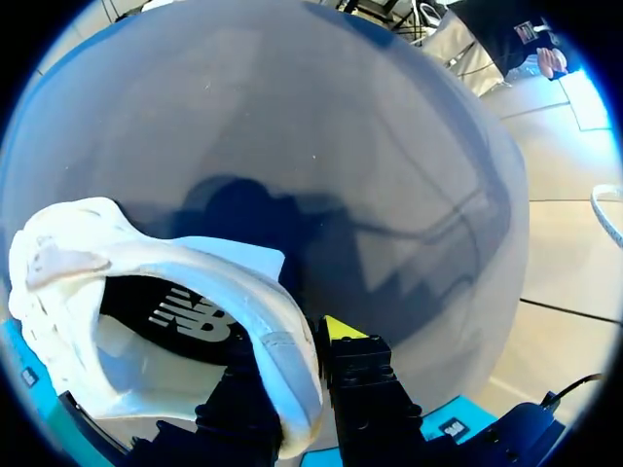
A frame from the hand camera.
Need the closer of point (279, 71) and point (421, 140) to the camera. Point (279, 71) is closest.
Please tell me the depth of point (404, 279) as seen from the camera. I'd estimate 0.183 meters.
Please report the distance between the lens and point (410, 373). Maybe 0.198 meters.
How much deeper does point (461, 310) sit in the image than point (241, 130)? I'd say 0.078 meters.
Estimate the distance between the camera and point (296, 181). Roughly 0.153 meters.
how far is point (461, 310) from point (410, 373) in real life Roughly 0.112 meters.
Please estimate how far point (404, 279) lies from point (241, 130). My estimate is 0.196 meters.
Measure how far point (279, 71) and point (421, 140) are from each other. Straight line: 0.163 meters.
